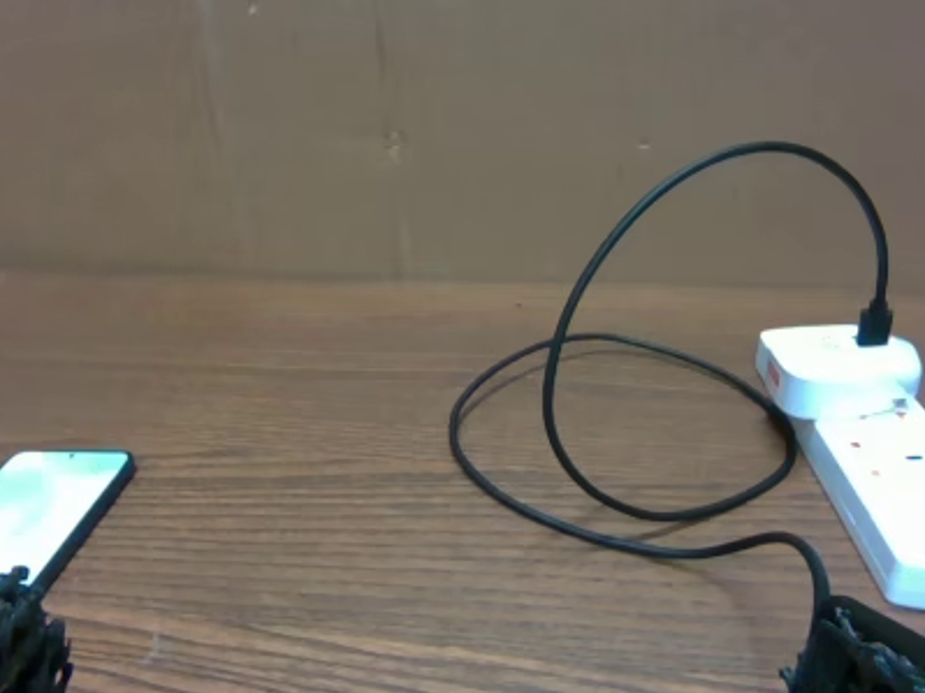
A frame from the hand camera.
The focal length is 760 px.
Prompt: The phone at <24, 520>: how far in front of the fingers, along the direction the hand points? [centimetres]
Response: 23.4 cm.

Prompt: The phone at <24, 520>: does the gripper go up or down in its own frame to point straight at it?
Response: Down.

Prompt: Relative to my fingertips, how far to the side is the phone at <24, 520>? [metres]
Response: Left 0.212 m.

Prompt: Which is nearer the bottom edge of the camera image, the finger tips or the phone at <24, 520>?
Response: The finger tips.

